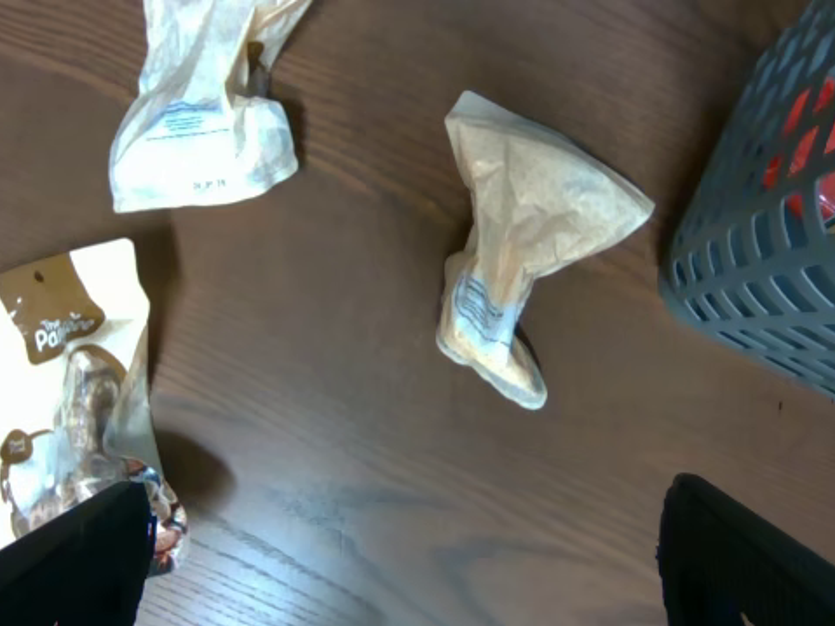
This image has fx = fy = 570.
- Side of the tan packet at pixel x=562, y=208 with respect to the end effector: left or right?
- Right.
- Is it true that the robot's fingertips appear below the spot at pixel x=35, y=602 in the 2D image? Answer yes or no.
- No.
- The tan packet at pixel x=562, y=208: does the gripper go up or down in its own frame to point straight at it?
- Down.
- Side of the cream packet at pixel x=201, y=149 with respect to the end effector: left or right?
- Left.
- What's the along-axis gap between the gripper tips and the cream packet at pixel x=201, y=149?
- About 0.301 m.
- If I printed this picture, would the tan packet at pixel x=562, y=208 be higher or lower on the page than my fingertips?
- Higher.
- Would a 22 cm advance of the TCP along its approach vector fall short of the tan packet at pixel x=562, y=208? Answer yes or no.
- Yes.
